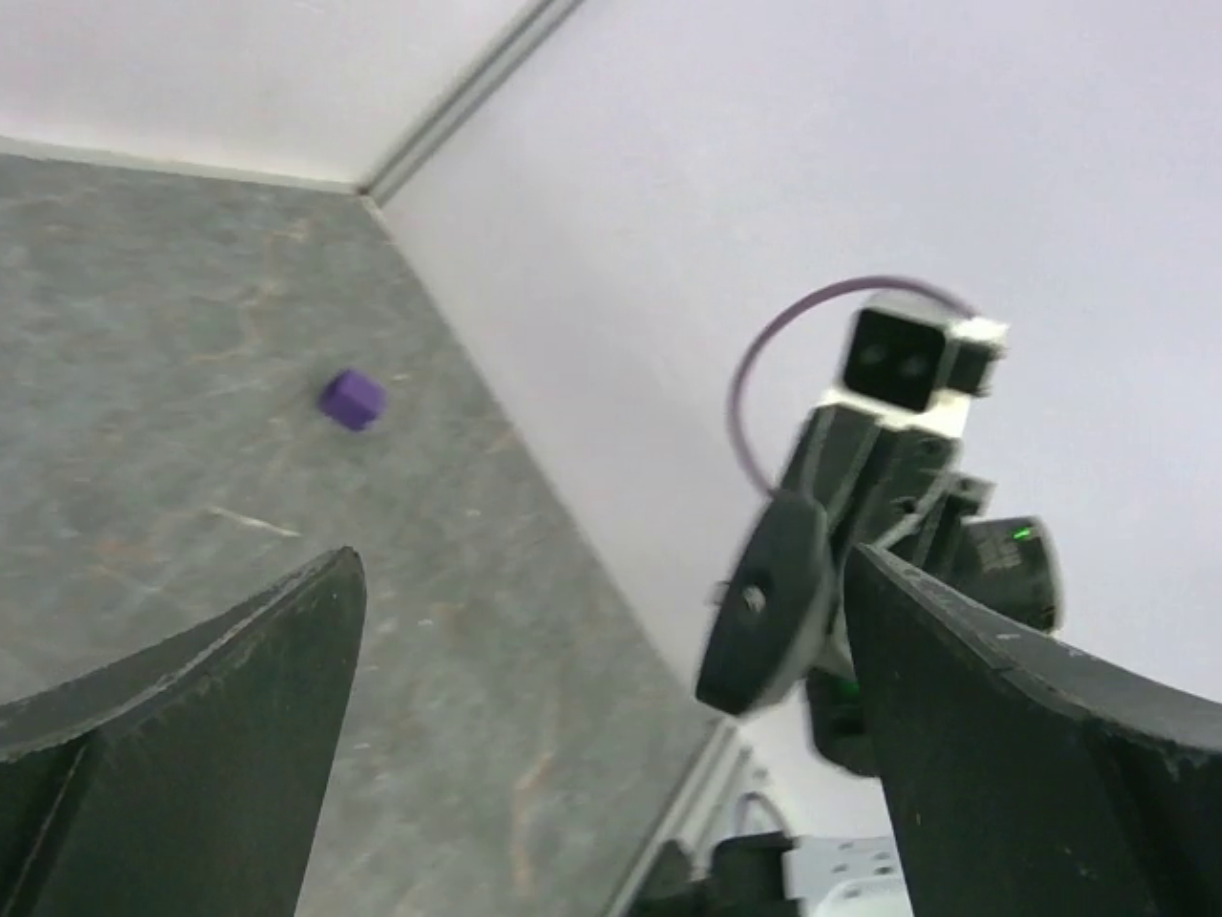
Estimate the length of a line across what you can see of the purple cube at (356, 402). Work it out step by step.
True span ≈ 5.1 cm
Endpoints: (327, 383), (380, 417)
Apparent span = √((380 − 327)² + (417 − 383)²) = 63 px
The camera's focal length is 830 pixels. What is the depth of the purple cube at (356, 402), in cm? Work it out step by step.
Depth = focal length × true span / apparent span = 830 × 5.1 / 63 = 67.2 cm
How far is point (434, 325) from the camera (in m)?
0.889
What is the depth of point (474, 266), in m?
0.932
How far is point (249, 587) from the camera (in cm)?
54.7
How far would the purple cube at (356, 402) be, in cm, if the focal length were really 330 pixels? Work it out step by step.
Depth = focal length × true span / apparent span = 330 × 5.1 / 63 = 26.7 cm
